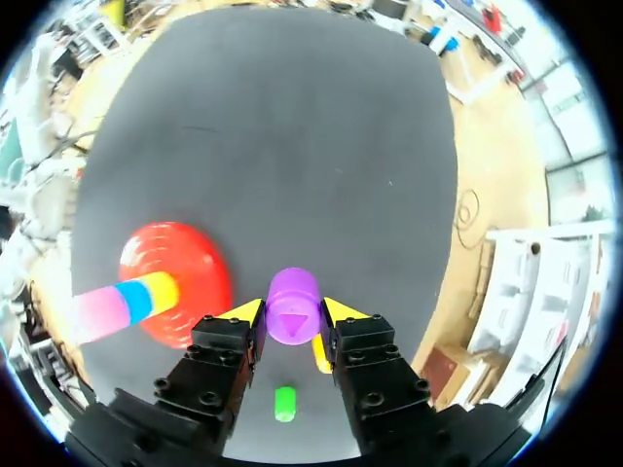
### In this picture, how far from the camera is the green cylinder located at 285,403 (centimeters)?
19.6 cm

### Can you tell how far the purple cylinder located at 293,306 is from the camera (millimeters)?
105 mm

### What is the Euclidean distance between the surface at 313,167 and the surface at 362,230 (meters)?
0.095 m

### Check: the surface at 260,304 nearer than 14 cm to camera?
Yes

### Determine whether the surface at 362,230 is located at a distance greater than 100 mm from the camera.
Yes

